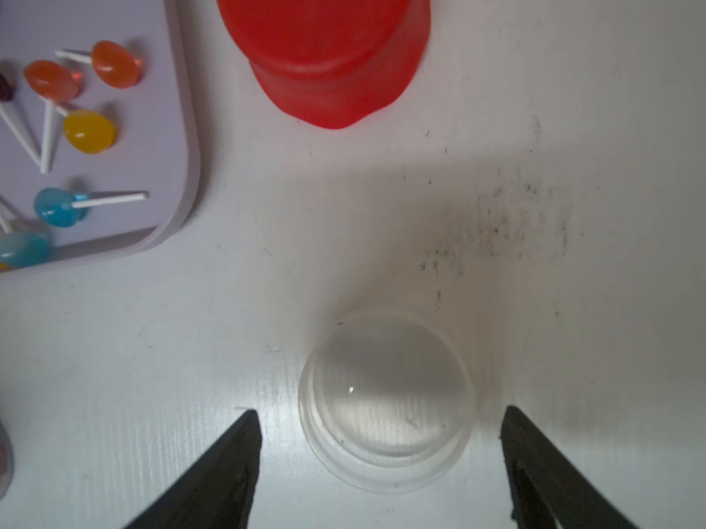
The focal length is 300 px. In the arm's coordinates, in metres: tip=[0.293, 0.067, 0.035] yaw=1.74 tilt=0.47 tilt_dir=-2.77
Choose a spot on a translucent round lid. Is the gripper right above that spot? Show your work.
Translucent round lid: at (386, 388)
Where the gripper would land: (382, 391)
Offset right in the picture ≈ 0.001 m
Offset up in the picture ≈ 0.001 m
Picture right, in the arm's axes = (cos(yaw), sin(yaw)) = (cos(1.74), sin(1.74)) = (-0.168, 0.986)
Picture up, in the arm's axes = (-sin(yaw), cos(yaw)) = (-0.986, -0.168)
Move = offset right × picture right + offset up × picture up = 0.001 × (-0.168, 0.986) + 0.001 × (-0.986, -0.168) = (-0.001, 0.001) m
Goal = tip + move = (0.293, 0.067) + (-0.001, 0.001) = (0.292, 0.068) m
Distance to move = √((-0.001)² + 0.001²) = 0.001 m
Lined up (within 0.02 m)? 0.001 < 0.02, so yes
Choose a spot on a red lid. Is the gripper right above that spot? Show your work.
Red lid: at (303, 39)
Where the gripper would land: (382, 391)
Offset right in the picture ≈ -0.022 m
Offset up in the picture ≈ 0.113 m
Picture right, in the arm's axes = (cos(yaw), sin(yaw)) = (cos(1.74), sin(1.74)) = (-0.168, 0.986)
Picture up, in the arm's axes = (-sin(yaw), cos(yaw)) = (-0.986, -0.168)
Move = offset right × picture right + offset up × picture up = -0.022 × (-0.168, 0.986) + 0.113 × (-0.986, -0.168) = (-0.108, -0.041) m
Goal = tip + move = (0.293, 0.067) + (-0.108, -0.041) = (0.185, 0.026) m
Distance to move = √((-0.108)² + (-0.041)²) = 0.116 m
Lined up (within 0.02 m)? 0.116 ≥ 0.02, so no
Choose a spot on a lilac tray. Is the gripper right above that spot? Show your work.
Lilac tray: at (151, 160)
Where the gripper would land: (382, 391)
Offset right in the picture ≈ -0.099 m
Offset up in the picture ≈ 0.089 m
Picture right, in the arm's axes = (cos(yaw), sin(yaw)) = (cos(1.74), sin(1.74)) = (-0.168, 0.986)
Picture up, in the arm's axes = (-sin(yaw), cos(yaw)) = (-0.986, -0.168)
Move = offset right × picture right + offset up × picture up = -0.099 × (-0.168, 0.986) + 0.089 × (-0.986, -0.168) = (-0.071, -0.113) m
Goal = tip + move = (0.293, 0.067) + (-0.071, -0.113) = (0.222, -0.046) m
Distance to move = √((-0.071)² + (-0.113)²) = 0.133 m
Lined up (within 0.02 m)? 0.133 ≥ 0.02, so no
